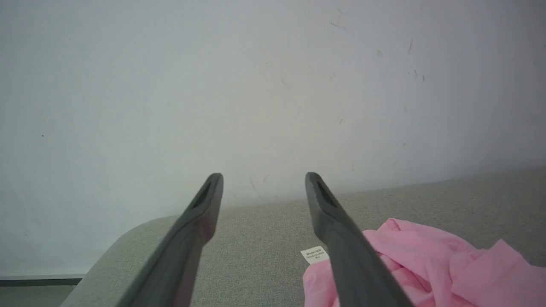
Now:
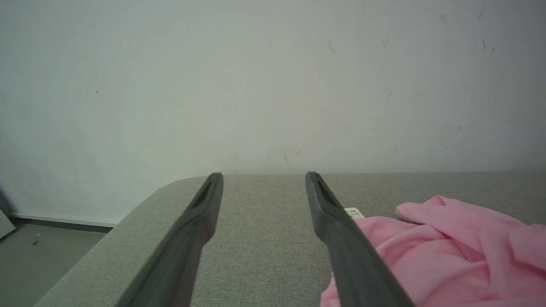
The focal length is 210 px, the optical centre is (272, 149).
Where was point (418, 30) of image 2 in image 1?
[360, 64]
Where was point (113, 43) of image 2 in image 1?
[57, 86]
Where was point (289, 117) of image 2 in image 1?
[253, 148]
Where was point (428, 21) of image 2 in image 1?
[368, 56]
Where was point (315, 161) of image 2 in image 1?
[283, 187]
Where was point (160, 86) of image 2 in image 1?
[114, 127]
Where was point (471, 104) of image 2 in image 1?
[412, 123]
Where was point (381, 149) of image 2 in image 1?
[341, 169]
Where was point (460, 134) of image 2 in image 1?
[406, 150]
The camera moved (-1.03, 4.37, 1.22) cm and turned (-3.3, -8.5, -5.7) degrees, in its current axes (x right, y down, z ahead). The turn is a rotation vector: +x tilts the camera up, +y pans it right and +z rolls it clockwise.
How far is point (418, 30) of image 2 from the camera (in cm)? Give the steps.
In image 1: (360, 64)
Lens distortion: too large to triangulate
Depth by eye ≈ 37.9 cm
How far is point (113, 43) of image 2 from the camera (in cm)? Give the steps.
In image 1: (57, 86)
Lens distortion: too large to triangulate
Depth by eye ≈ 49.9 cm
